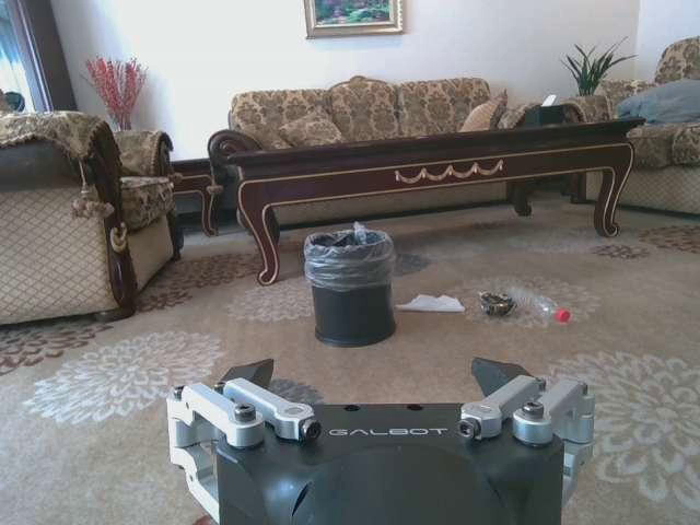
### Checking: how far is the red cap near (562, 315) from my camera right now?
1.09m

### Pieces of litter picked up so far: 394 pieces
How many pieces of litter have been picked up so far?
So far, 394 pieces of litter have been picked up.

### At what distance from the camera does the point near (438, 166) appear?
1.70m

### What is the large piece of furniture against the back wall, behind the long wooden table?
It is a sofa with patterned upholstery.

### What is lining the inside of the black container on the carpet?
A clear plastic bag

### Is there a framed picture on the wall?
Yes, there is

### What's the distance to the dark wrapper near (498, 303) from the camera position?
1.18m

